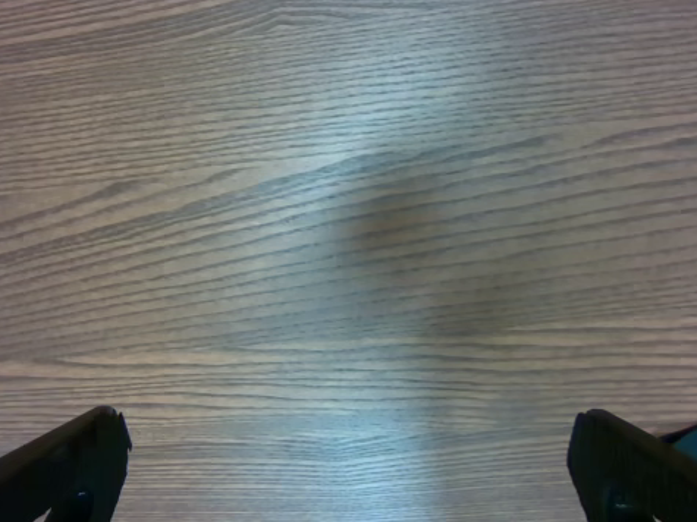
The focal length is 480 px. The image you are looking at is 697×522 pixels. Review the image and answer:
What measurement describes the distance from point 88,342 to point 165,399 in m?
0.068

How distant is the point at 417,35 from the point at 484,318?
0.179 m

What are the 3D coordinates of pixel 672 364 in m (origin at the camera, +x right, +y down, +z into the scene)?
(0.208, 0.066, 0.303)

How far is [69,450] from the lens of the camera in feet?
0.250

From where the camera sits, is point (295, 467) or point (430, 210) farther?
point (295, 467)

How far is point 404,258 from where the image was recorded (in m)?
0.305

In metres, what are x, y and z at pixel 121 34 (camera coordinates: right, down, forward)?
(-0.140, -0.140, 0.291)

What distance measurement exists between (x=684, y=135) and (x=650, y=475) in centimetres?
27.5

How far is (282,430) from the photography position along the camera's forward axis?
33.7 cm

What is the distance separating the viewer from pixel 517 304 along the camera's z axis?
0.999 ft

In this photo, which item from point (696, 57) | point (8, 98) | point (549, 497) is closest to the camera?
point (696, 57)

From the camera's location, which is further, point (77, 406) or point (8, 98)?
point (77, 406)

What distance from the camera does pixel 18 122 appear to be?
1.011ft

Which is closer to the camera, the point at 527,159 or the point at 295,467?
the point at 527,159

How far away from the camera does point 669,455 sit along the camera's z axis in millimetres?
71

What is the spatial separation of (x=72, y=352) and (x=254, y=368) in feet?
0.439

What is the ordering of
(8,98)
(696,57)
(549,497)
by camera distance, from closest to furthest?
(696,57)
(8,98)
(549,497)

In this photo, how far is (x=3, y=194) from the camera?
1.048 ft

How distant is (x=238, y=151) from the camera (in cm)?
30.0

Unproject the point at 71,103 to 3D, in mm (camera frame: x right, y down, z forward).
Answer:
(-178, -101, 303)

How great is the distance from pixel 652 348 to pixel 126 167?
0.358 meters

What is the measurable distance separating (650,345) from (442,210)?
16.0 cm

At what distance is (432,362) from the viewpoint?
31.7 cm
